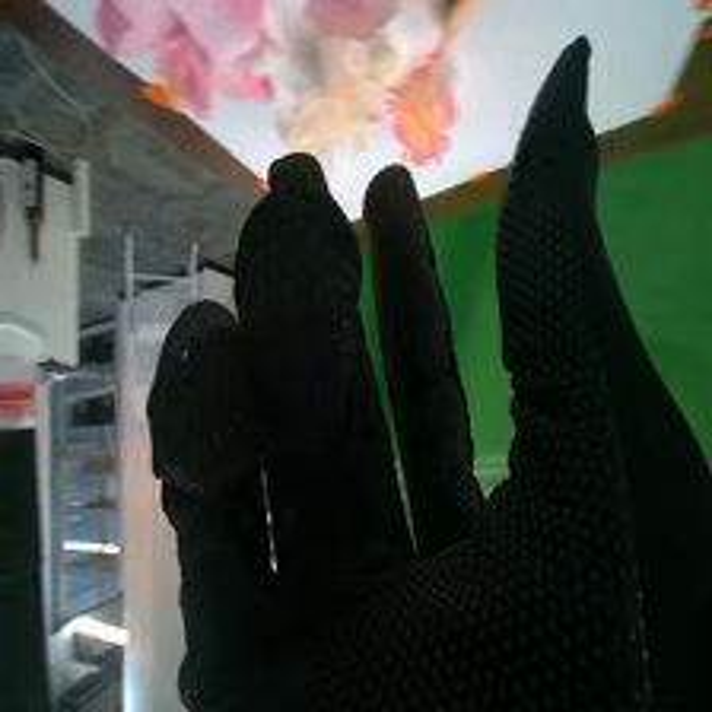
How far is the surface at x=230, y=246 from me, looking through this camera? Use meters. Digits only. 2.596
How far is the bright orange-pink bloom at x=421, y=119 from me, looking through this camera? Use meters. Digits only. 0.253
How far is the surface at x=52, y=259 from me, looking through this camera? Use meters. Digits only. 1.705
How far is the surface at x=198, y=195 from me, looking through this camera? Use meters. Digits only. 2.068
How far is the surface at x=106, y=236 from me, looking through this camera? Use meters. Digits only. 2.297
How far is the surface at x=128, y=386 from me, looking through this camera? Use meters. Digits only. 2.962
